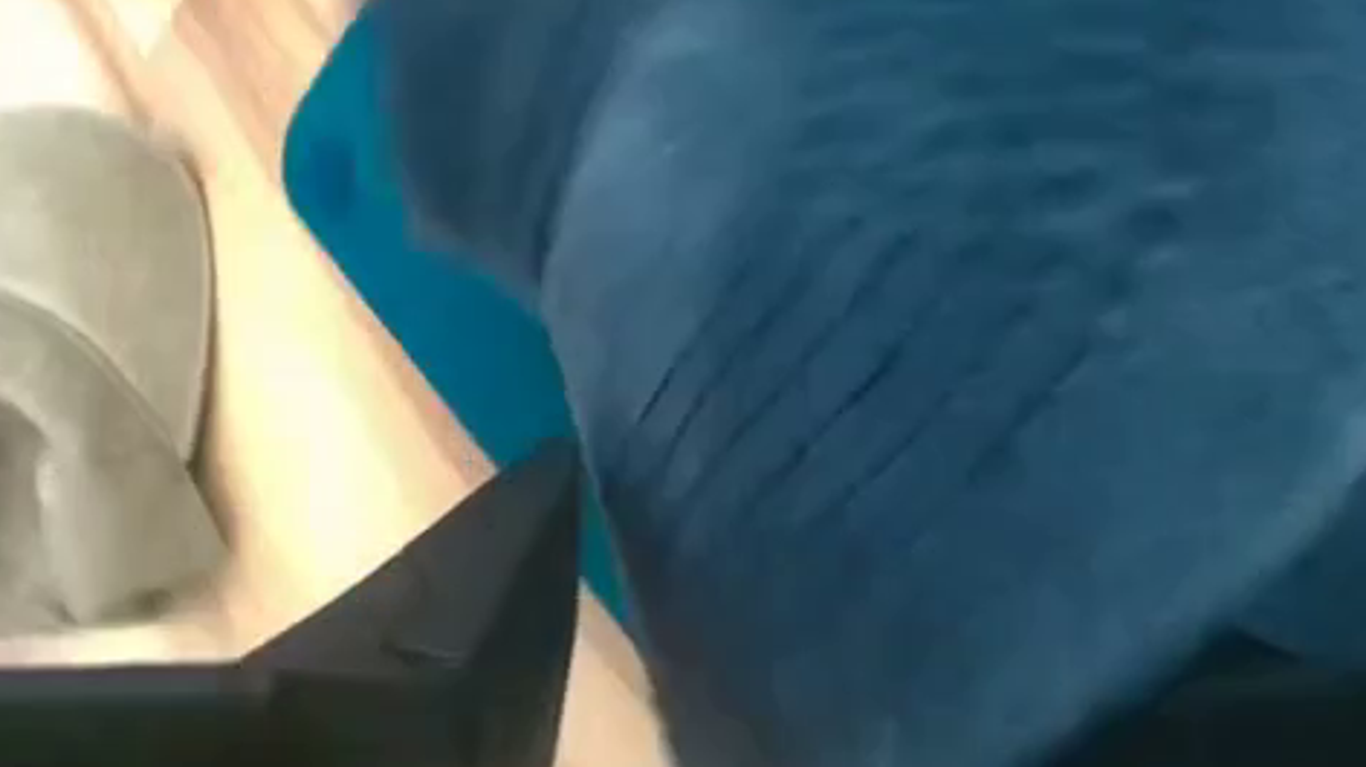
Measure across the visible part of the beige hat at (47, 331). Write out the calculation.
Physical span ~ 20.3 cm
Edges: (47, 111), (47, 626)
Span in the image = 626 - 111 = 515 px
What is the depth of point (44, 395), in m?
0.316
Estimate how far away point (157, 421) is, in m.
0.329
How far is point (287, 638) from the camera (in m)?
0.062
